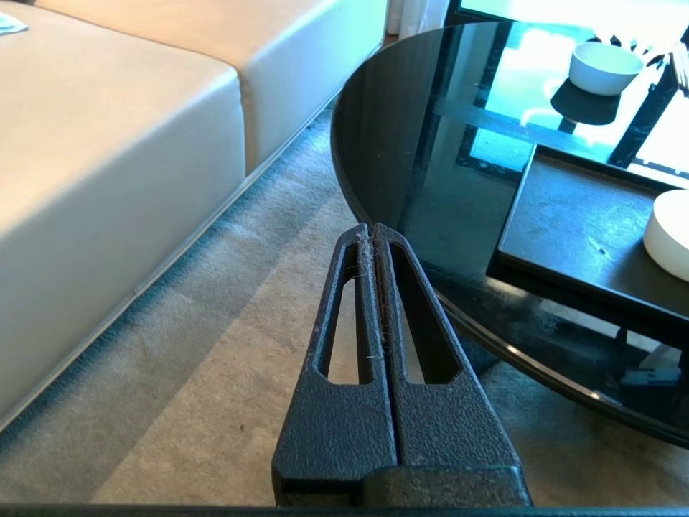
Input: If I'm looking through this camera, how far away is the surface at x=149, y=299?
Output: 99.3 cm.
Input: Estimate how far the surface at x=235, y=248 lies from the surface at x=565, y=66 in the physical scene.
Output: 79.3 cm.
Input: Please determine whether the surface at x=593, y=285 is closer to the camera than the surface at x=565, y=66. Answer yes or no.
Output: Yes.
Input: closest to cam between the surface at x=344, y=58 and the surface at x=564, y=235?
Output: The surface at x=564, y=235.
Input: The surface at x=593, y=285 to the surface at x=149, y=299, how far?
Output: 84.9 cm.
Input: Does the surface at x=235, y=248 sit beyond the 66 cm mark from the camera? Answer yes or no.
Output: Yes.
